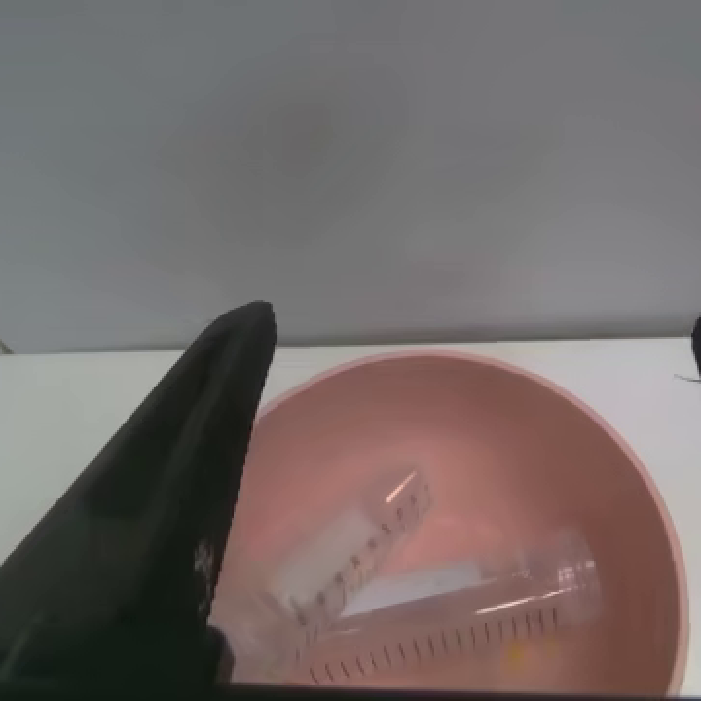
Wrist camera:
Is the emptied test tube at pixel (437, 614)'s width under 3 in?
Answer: Yes
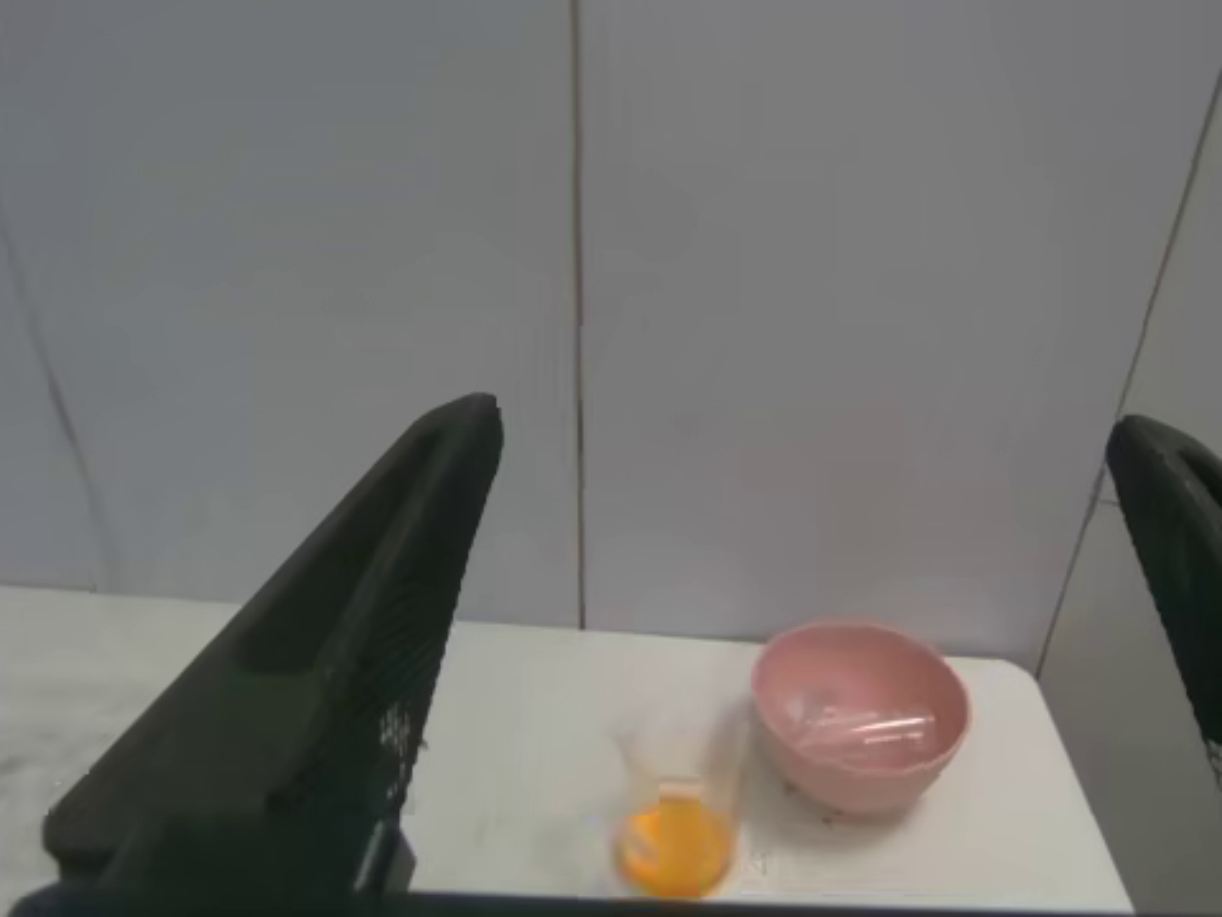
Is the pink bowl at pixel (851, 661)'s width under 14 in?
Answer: Yes
